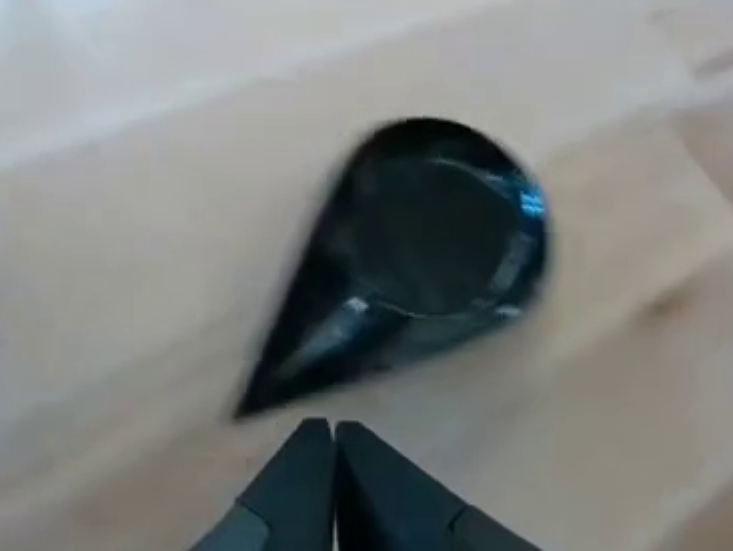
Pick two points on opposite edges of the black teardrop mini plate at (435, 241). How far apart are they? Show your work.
Real span ~ 4.5 cm
Edges: (303, 250), (491, 330)
Span in pixels = sqrt((491 - 303)**2 + (330 - 250)**2) = 204 px
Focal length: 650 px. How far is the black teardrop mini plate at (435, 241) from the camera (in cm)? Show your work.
Depth = focal length * real span / span in pixels = 650 * 4.5 / 204 = 14.3 cm
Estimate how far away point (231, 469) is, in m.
0.12
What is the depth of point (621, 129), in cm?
18.4
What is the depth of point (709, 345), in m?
0.17
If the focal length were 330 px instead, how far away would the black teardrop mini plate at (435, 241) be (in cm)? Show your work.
Depth = focal length * real span / span in pixels = 330 * 4.5 / 204 = 7.3 cm
